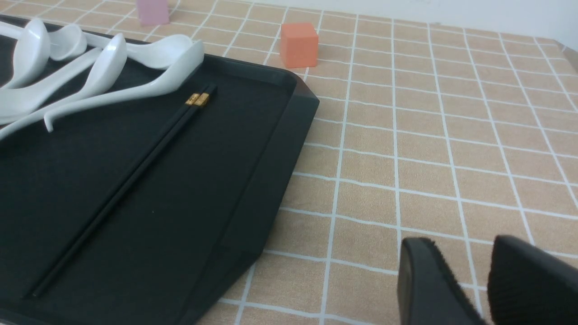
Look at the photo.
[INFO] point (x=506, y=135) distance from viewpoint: 16.5 inches.
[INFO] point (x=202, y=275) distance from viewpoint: 10.4 inches.
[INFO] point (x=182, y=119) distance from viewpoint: 15.6 inches.
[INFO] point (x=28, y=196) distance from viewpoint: 12.2 inches.
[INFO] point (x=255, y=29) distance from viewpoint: 22.4 inches.
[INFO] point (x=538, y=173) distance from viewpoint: 14.8 inches.
